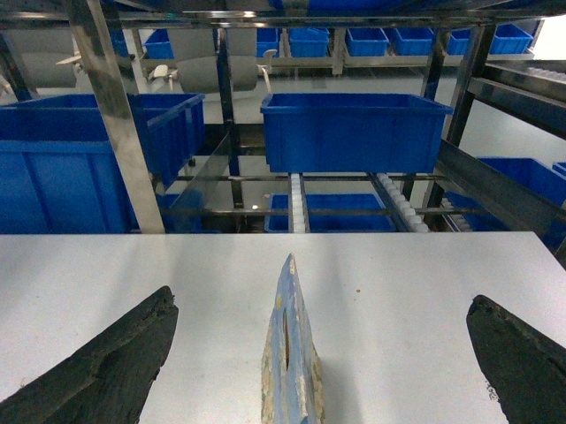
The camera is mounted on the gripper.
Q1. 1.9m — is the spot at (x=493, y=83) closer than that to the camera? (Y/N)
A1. Y

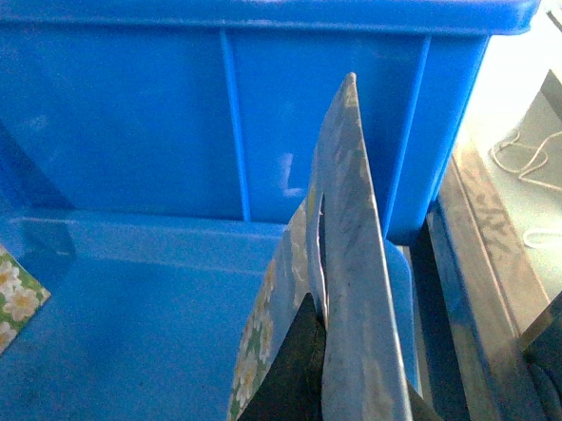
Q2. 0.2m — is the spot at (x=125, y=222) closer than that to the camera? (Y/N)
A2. N

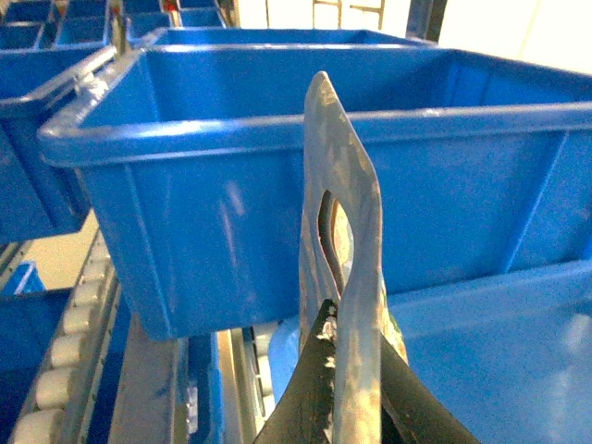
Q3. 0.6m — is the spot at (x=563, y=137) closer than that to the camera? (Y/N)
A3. Y

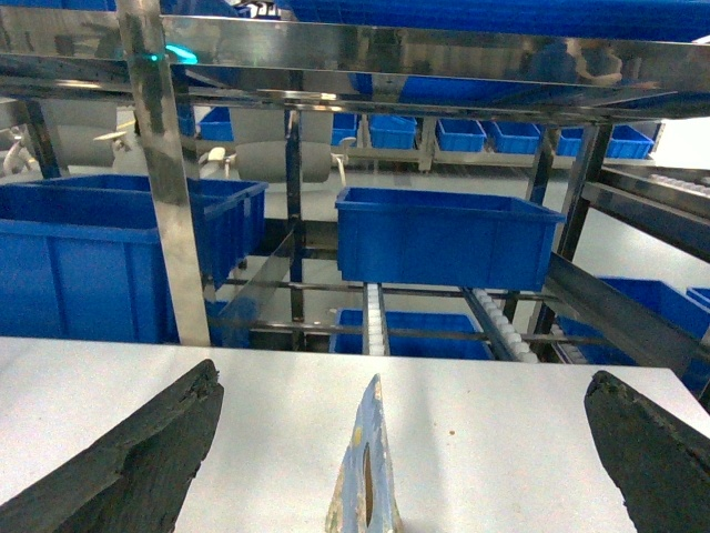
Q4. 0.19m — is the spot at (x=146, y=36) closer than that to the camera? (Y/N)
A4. N

